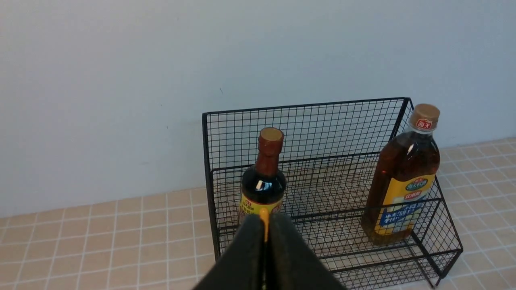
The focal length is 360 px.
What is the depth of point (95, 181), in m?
0.68
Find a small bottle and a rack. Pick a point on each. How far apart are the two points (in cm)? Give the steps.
Small bottle: at (407, 166), depth: about 52.1 cm
Rack: at (339, 132), depth: about 76.2 cm
Offset across the image: about 7.5 cm
Depth offset = 76.2 - 52.1 = 24.1 cm
Straight-line distance = sqrt(offset across the image^2 + depth offset^2) = sqrt(7.5^2 + 24.1^2) = 25.2 cm
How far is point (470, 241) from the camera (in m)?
0.69
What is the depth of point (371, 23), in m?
0.62
